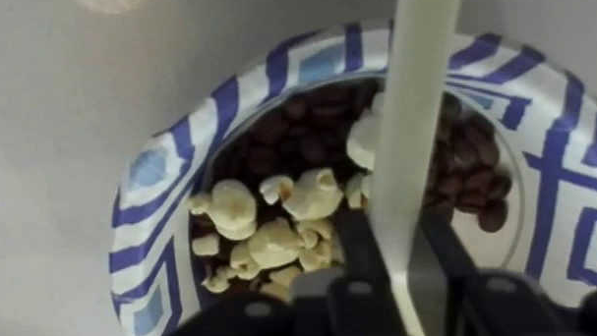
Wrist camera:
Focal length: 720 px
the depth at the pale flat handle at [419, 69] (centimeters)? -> 14 cm
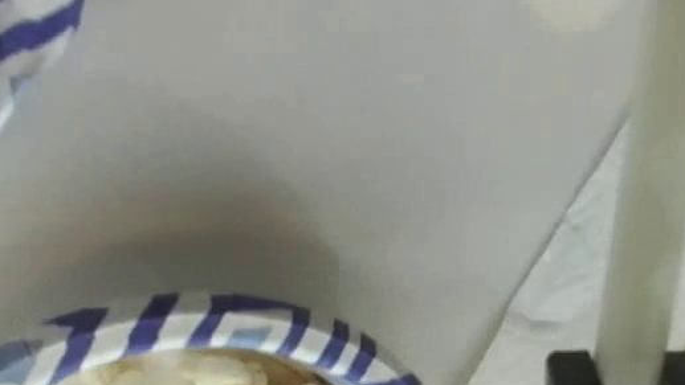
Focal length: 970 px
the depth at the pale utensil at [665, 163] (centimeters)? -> 15 cm
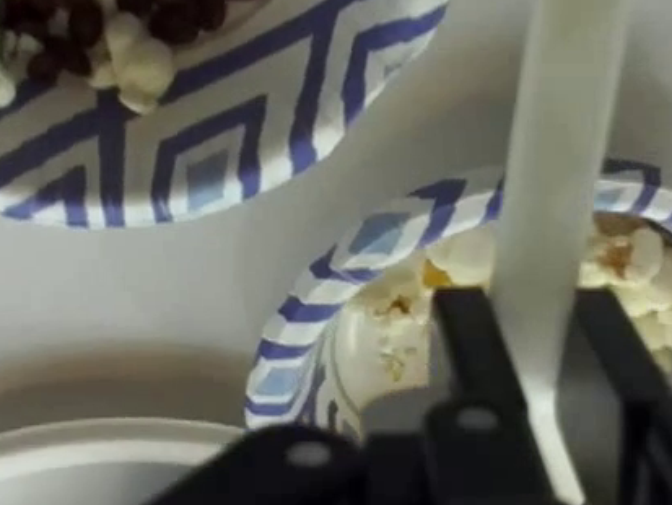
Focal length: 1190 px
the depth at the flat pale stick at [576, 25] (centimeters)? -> 15 cm
